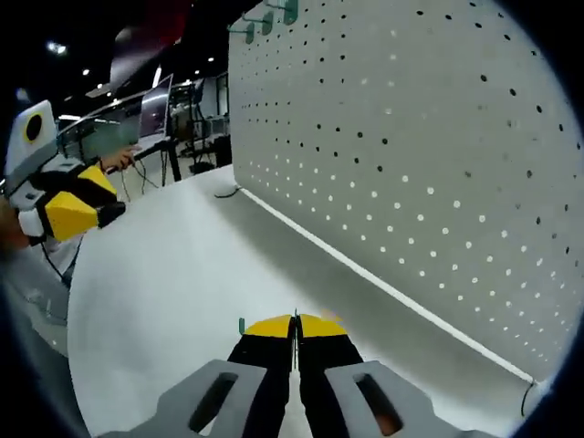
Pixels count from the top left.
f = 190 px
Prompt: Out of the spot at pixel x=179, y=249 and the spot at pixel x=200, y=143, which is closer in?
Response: spot at pixel x=179, y=249

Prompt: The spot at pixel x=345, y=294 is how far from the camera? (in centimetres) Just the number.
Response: 19.8

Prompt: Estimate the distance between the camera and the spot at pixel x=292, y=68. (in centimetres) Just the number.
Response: 17.2

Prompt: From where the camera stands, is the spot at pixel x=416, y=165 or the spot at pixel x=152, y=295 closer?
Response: spot at pixel x=416, y=165

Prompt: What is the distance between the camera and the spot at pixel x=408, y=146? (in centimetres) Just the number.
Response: 12.6

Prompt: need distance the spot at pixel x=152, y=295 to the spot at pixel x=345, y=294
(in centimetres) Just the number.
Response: 23.2

